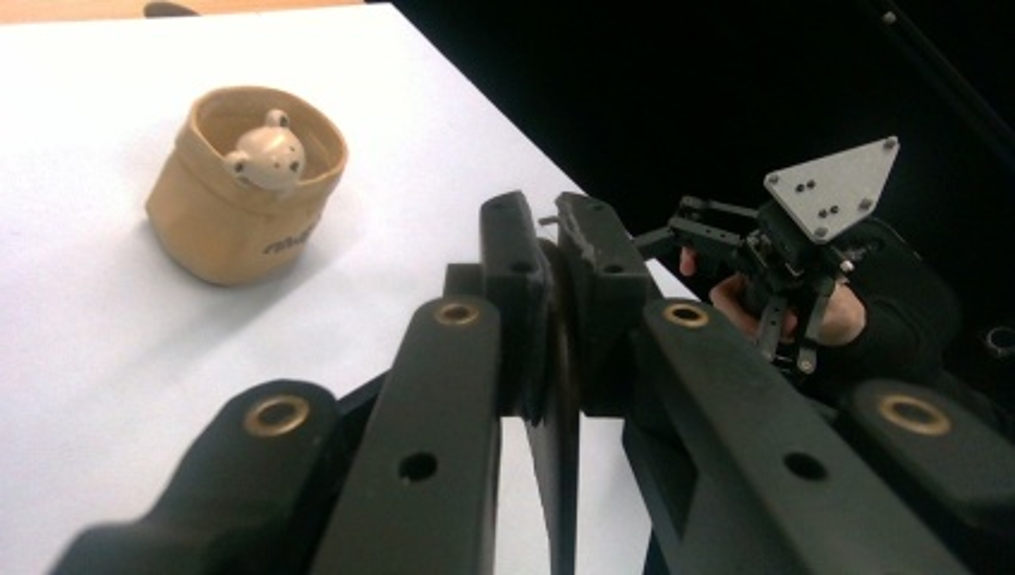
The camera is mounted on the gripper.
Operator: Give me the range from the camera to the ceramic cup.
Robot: 24.9 cm
